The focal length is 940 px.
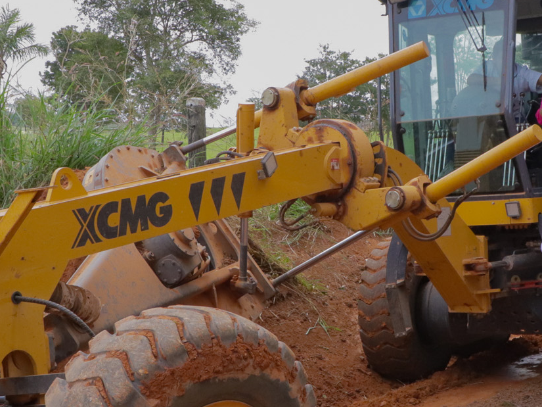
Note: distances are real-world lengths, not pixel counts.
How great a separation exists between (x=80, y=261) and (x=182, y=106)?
14.9 ft

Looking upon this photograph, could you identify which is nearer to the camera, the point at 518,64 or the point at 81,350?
the point at 81,350

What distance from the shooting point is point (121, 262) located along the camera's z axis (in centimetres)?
473

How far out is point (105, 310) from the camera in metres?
4.59

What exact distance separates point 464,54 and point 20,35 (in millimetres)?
3611

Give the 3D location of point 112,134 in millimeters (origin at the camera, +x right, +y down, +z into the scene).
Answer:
(-1390, -604, 8320)

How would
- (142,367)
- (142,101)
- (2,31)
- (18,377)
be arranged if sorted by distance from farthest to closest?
(142,101), (2,31), (18,377), (142,367)

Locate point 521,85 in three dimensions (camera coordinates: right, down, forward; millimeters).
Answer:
(1780, -836, 6581)

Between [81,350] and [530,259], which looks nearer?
[81,350]

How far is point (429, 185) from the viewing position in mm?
5270

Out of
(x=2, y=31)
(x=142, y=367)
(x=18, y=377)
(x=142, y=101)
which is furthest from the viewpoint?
(x=142, y=101)

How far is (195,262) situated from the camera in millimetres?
4852

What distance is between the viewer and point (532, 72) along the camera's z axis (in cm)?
674

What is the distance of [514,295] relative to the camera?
264 inches

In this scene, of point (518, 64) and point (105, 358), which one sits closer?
point (105, 358)

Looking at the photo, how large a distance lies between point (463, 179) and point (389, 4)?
223 cm

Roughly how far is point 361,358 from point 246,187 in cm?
432

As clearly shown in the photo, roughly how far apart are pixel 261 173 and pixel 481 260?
101 inches

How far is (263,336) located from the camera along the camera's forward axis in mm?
3352

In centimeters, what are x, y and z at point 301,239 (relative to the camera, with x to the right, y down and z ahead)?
(34, 41, 1051)

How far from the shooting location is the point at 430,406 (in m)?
6.56

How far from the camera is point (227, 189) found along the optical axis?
13.2 feet

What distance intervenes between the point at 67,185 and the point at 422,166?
377cm
